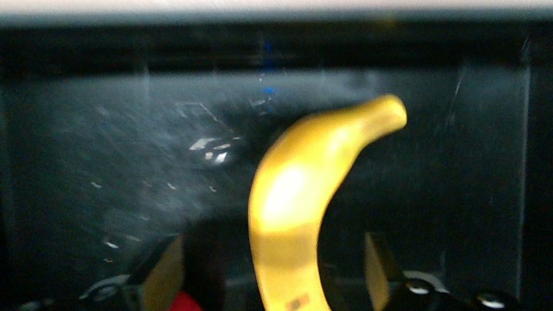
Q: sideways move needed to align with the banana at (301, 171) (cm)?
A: right 1.2 cm
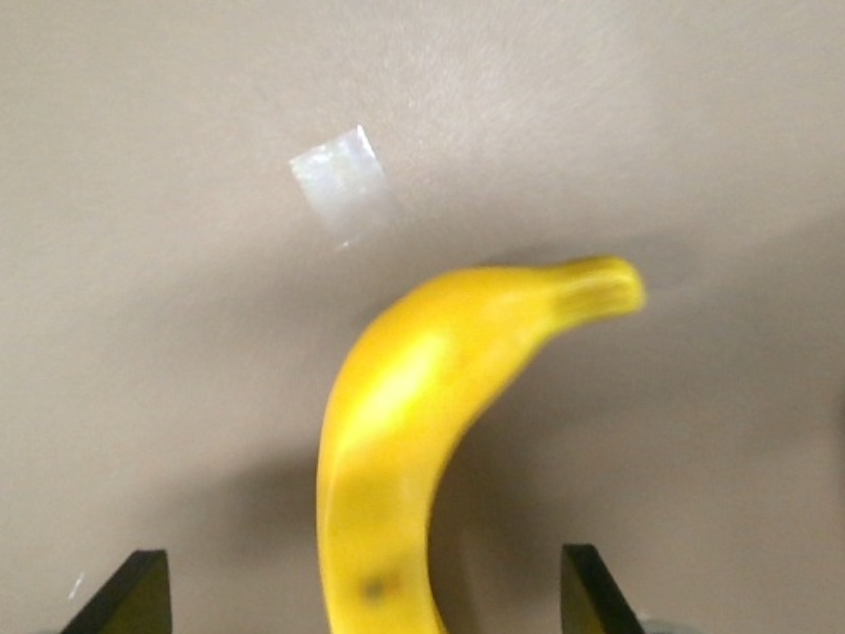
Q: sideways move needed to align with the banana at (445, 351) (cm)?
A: right 1.9 cm
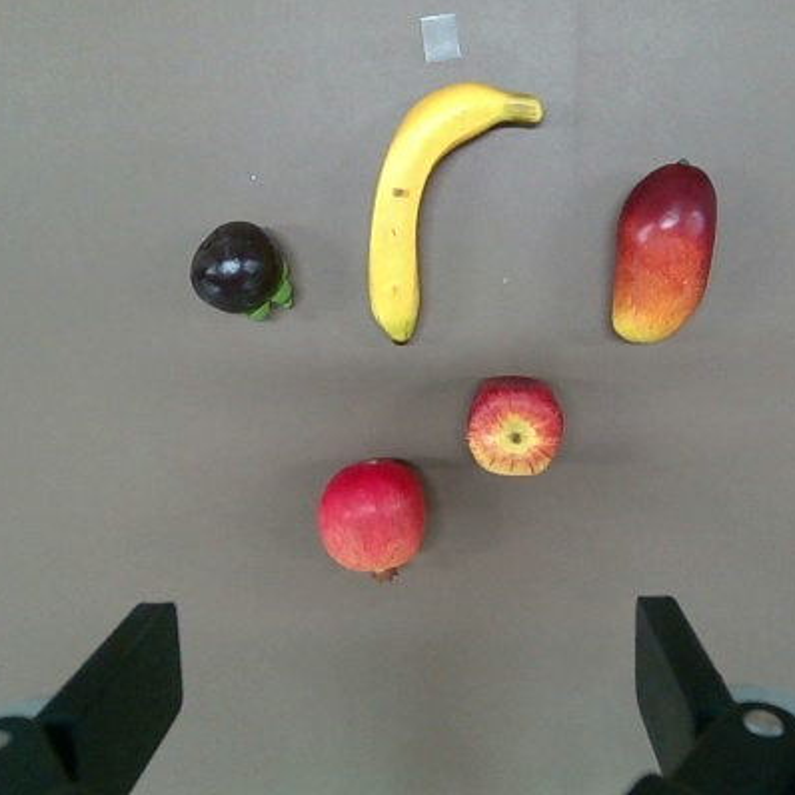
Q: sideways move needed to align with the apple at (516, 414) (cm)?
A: right 4.6 cm
